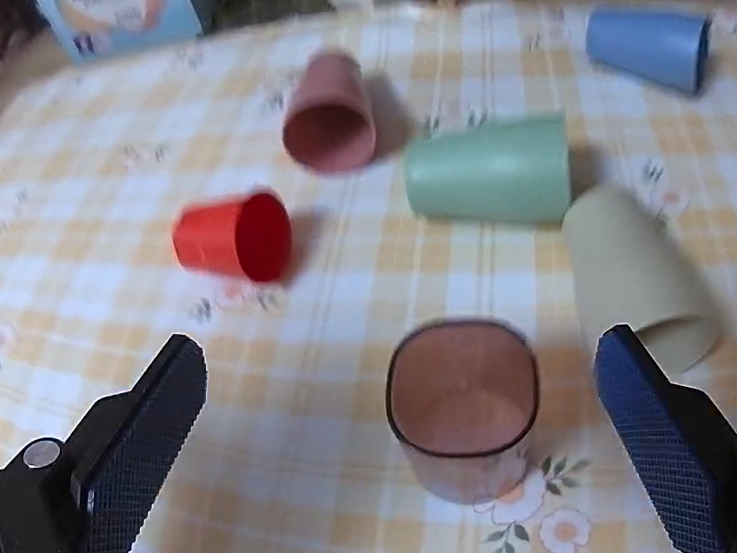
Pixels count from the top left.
Considering only the blue cup at 662,48 and the beige cup at 633,276, is the beige cup at 633,276 in the foreground or the background? -> the foreground
Using pixel coordinates with the origin at the top-left corner, does the blue cup at 662,48 have a smaller x value than the red cup at 242,236? -> no
Suppose a radar at the camera lens pinged once. Would the echo off the blue cup at 662,48 arrive after the echo off the beige cup at 633,276? -> yes
Putting the blue cup at 662,48 and the pink cup at 328,123 in a lunchbox without changing their sideways order in the image, on which side does the blue cup at 662,48 end up: left or right? -> right
If a sideways scanning beam hits the pink cup at 328,123 after the beige cup at 633,276, is it travelling toward the left or right? -> left
Where would you grab the beige cup at 633,276, its right or left side, to pull it in toward the middle of the image? -> left
